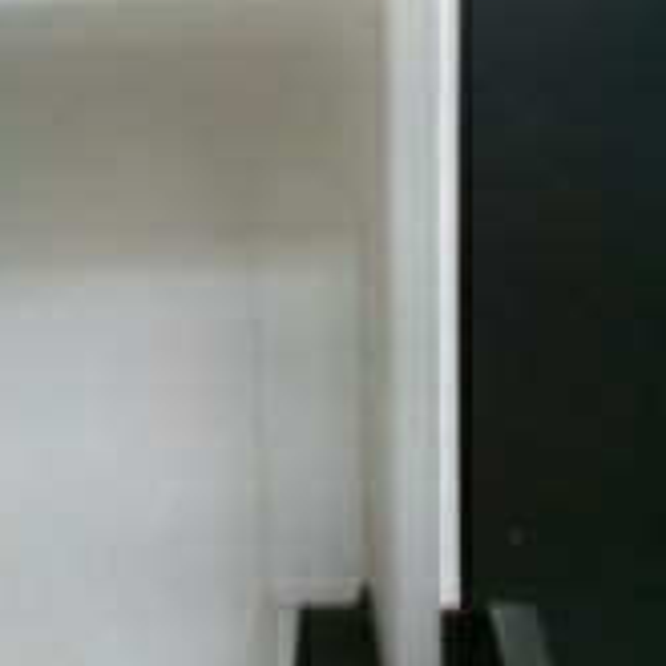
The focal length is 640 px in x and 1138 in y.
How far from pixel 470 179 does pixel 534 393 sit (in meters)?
0.046

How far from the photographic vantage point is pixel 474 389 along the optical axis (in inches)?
7.95

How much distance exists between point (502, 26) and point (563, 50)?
21 millimetres

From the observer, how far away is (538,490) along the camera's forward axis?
21.0 centimetres

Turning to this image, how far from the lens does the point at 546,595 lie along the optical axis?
214 mm

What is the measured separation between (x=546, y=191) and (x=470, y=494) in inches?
2.35

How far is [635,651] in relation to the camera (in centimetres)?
22.3

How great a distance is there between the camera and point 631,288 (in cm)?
21.0

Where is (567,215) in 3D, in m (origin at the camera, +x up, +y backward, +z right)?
(0.021, -0.203, 0.075)

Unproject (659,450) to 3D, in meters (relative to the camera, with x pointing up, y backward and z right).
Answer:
(-0.023, -0.218, 0.112)

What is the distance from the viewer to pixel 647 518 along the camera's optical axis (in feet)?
0.720

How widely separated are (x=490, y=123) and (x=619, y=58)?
46 mm

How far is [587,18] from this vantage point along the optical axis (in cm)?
19.8

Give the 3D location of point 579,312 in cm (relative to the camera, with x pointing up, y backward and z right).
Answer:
(0.4, -20.7, 8.1)

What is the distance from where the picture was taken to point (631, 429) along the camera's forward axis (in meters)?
0.215

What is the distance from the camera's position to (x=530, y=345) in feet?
0.671

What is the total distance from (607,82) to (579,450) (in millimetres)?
68

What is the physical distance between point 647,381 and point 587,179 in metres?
0.046
